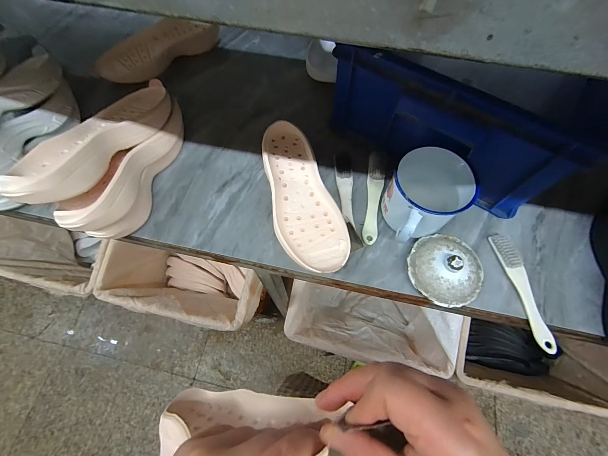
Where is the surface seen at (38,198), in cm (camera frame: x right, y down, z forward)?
(-29.6, -3.3, 32.0)

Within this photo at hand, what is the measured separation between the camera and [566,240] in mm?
438

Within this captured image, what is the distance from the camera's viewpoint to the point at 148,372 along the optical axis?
124.5 cm

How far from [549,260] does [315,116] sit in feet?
1.449

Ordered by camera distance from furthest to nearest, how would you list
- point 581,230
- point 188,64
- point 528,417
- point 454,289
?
point 528,417
point 188,64
point 581,230
point 454,289

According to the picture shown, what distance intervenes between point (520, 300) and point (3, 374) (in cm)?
196.3

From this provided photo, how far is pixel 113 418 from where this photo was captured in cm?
119.8

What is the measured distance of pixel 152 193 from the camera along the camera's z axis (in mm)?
470

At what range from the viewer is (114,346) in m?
1.297

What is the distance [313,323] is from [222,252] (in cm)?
57.2

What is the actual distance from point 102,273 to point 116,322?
2.021ft

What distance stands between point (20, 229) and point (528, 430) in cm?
206.9

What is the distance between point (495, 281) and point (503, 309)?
0.040 metres

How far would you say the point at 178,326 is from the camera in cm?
131.9

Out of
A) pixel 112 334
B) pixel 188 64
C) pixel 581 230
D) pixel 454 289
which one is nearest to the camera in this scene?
pixel 454 289

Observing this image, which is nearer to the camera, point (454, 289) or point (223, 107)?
point (454, 289)

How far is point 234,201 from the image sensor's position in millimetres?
468

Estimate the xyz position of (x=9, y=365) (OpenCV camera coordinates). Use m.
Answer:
(-1.349, 0.629, 1.312)

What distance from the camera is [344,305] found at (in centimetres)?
110.9

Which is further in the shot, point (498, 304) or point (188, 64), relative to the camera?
point (188, 64)

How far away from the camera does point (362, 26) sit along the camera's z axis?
9.1 centimetres

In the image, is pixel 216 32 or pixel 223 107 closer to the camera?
pixel 223 107

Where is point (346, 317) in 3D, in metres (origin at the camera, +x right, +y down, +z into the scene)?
(0.159, 0.333, 1.068)
